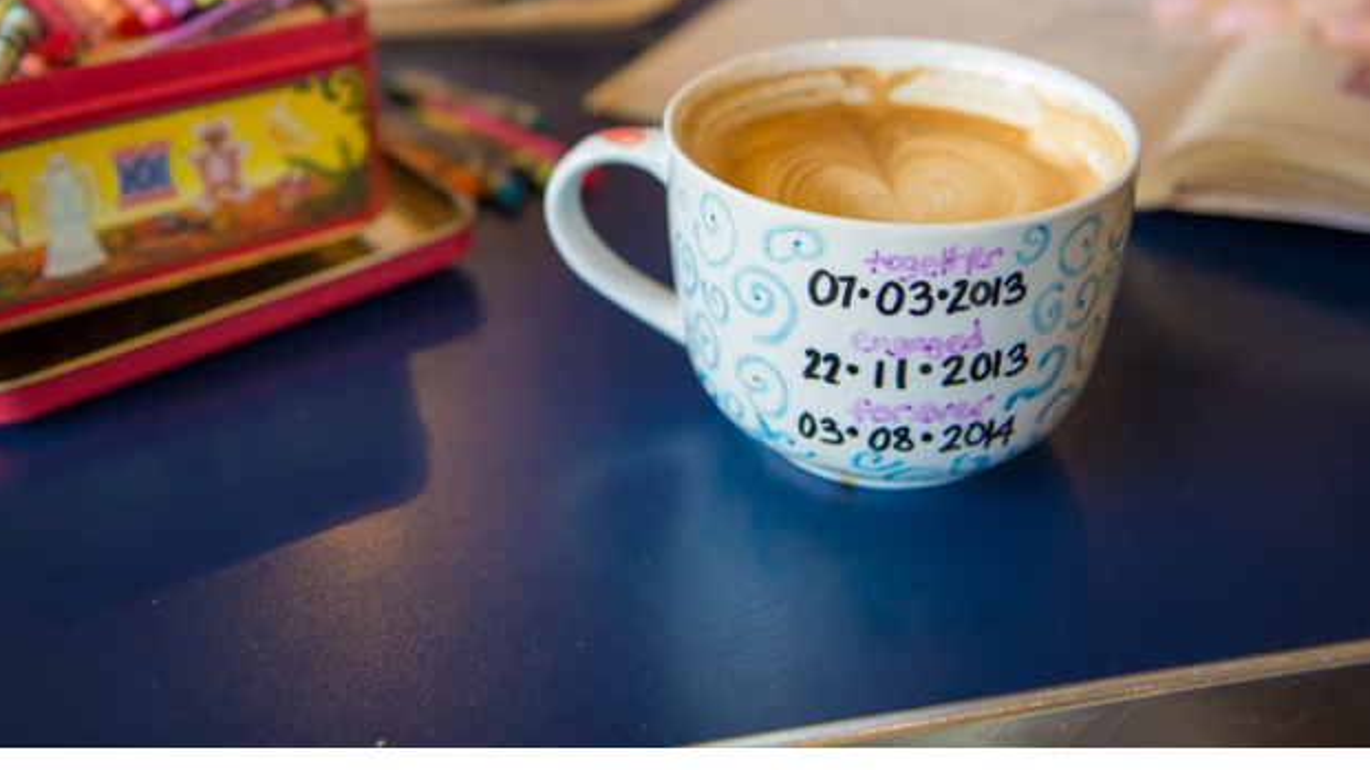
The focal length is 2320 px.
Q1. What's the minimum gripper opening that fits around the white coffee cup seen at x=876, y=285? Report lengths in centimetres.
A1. roughly 14.5 cm

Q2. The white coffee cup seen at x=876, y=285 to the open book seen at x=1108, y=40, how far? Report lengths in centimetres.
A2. roughly 31.9 cm

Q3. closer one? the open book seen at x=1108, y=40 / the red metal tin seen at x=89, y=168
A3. the red metal tin

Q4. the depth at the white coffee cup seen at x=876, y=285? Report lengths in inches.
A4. roughly 22.5 in

